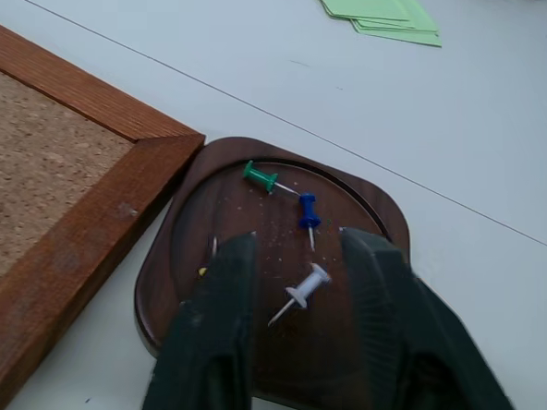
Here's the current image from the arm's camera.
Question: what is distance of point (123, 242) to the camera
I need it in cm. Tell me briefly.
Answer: 12 centimeters, roughly.

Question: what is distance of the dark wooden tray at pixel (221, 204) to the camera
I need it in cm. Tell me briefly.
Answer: 14 centimeters, roughly.

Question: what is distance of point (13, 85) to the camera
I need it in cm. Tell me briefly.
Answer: 14 centimeters, roughly.

